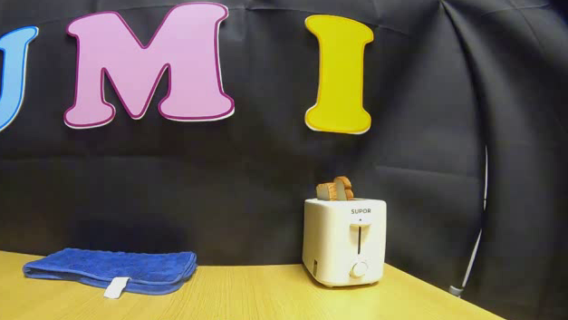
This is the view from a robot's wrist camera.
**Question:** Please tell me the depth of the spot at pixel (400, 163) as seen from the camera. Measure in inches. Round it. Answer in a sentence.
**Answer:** From the viewpoint of this photo, the spot at pixel (400, 163) is 26 inches away.

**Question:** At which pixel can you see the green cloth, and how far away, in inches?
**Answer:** I don't see any green cloth in this image.

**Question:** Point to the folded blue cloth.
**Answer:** (110, 269)

